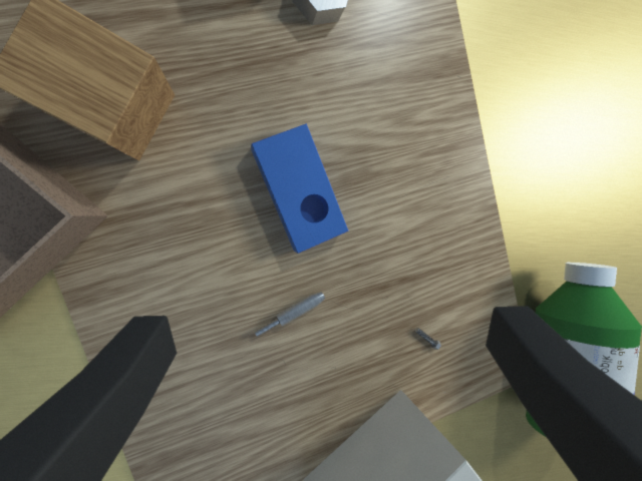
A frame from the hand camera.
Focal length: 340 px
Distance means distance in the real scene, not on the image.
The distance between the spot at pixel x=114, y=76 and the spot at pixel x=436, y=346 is 258 millimeters.
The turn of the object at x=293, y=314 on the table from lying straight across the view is 27°.
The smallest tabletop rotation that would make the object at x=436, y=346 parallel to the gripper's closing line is 41°.
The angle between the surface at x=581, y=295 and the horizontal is 68°.
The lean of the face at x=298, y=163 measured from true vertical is 90°.
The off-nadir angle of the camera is 14°.
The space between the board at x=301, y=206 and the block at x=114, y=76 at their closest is 54 millimeters.
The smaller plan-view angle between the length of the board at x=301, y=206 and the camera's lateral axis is 68°.
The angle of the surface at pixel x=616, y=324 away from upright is 52°.
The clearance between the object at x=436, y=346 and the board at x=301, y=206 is 94 millimeters.
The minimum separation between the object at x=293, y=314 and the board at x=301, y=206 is 32 millimeters.
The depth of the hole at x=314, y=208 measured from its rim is 13 millimeters.
